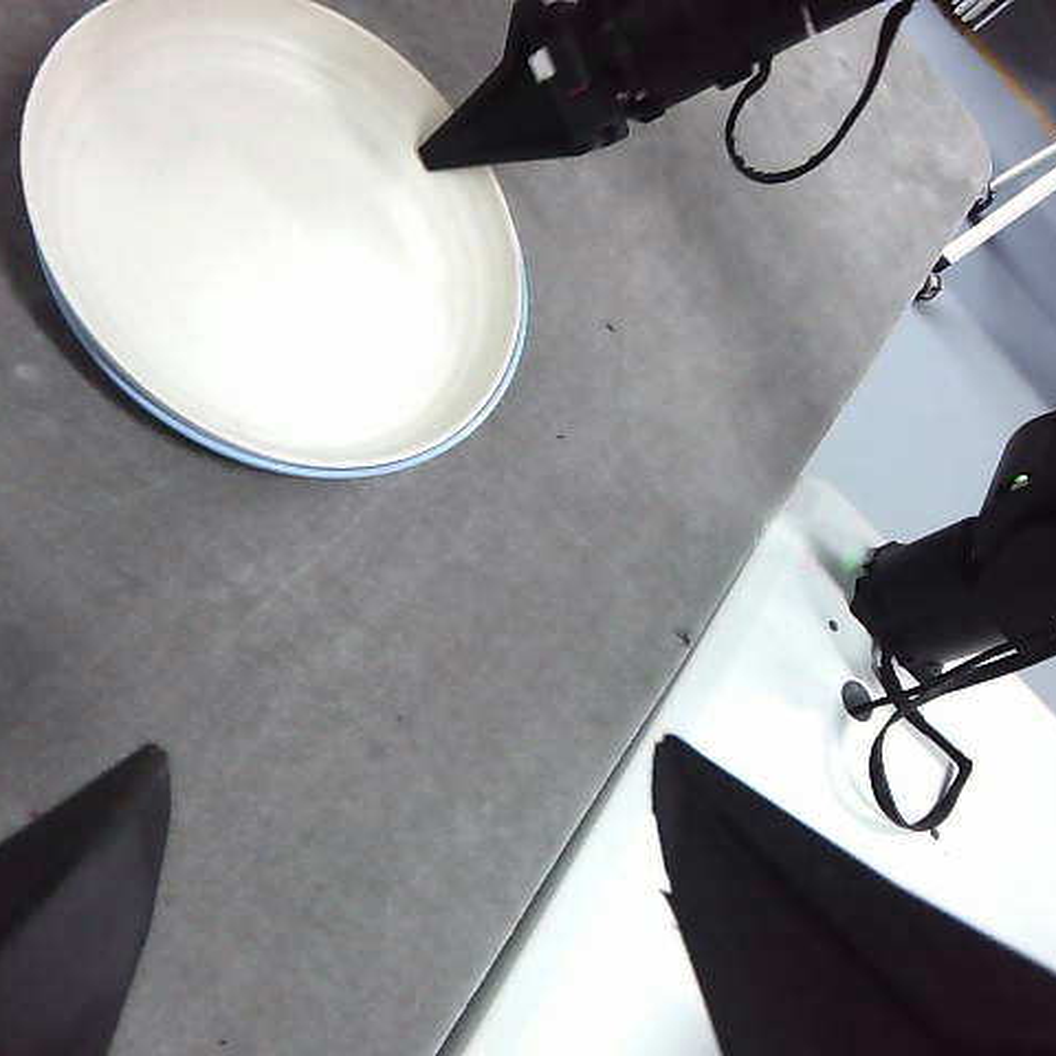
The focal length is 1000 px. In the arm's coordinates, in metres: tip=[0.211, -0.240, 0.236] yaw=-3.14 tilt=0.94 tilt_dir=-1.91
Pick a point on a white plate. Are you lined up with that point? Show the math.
White plate: pixel (269, 221)
Spot straight below the gripper: (115, 953)
Error right in the picture ≈ 0.020 m
Error up in the picture ≈ 0.283 m
Picture right, in the arm's axes = (cos(yaw), sin(yaw)) = (cos(-3.14), sin(-3.14)) = (-1.000, -0.002)
Picture up, in the arm's axes = (-sin(yaw), cos(yaw)) = (0.002, -1.000)
Move = error right × picture right + error up × picture up = 0.020 × (-1.000, -0.002) + 0.283 × (0.002, -1.000) = (-0.019, -0.283) m
New position = tip + move = (0.211, -0.240) + (-0.019, -0.283) = (0.192, -0.523) m
Distance to move = √((-0.019)² + (-0.283)²) = 0.284 m
Lined up (within 0.02 m)? 0.284 ≥ 0.02, so no
